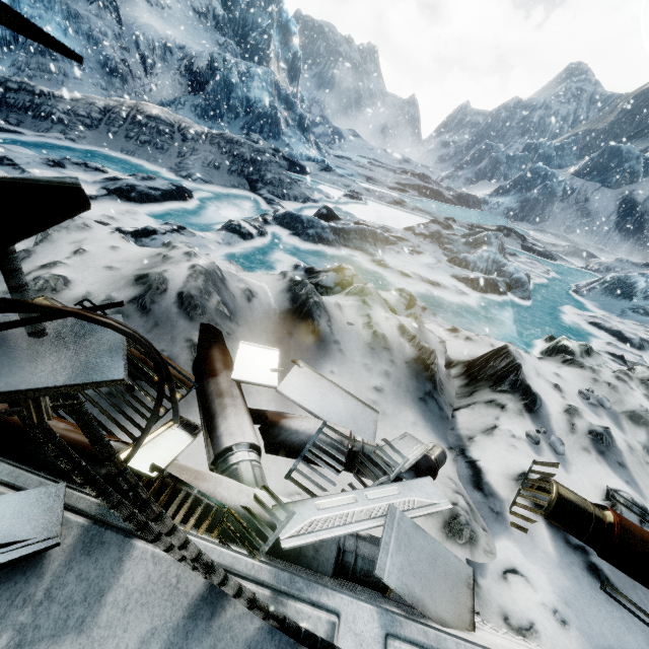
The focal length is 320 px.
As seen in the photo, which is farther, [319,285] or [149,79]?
[149,79]

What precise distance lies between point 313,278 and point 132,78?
24364 mm

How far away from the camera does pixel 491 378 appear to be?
143 inches

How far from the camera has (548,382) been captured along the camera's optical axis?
11.1ft

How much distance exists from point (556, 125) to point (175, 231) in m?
102

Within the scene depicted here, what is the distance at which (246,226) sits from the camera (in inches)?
313

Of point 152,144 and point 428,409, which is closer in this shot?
point 428,409

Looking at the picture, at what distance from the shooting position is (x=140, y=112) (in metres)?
12.9

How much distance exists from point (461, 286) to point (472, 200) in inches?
1156

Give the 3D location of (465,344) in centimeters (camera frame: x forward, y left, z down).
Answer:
(532, -232, 32)

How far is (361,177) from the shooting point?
27062mm

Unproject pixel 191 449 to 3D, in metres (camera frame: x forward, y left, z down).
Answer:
(2.02, 0.83, 0.78)

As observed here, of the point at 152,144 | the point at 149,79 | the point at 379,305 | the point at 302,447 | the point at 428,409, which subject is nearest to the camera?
the point at 302,447

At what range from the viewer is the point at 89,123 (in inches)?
463

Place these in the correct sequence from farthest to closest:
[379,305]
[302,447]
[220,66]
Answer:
1. [220,66]
2. [379,305]
3. [302,447]

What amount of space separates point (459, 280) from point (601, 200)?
38.6 m

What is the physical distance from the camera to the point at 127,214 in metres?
6.99

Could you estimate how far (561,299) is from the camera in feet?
42.0

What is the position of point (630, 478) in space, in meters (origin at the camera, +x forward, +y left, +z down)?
(2.67, -2.51, 1.26)

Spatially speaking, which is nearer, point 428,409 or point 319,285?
point 428,409

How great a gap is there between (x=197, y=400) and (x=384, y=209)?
60.9 ft

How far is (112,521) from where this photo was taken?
1324mm

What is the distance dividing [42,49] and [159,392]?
25.4 metres
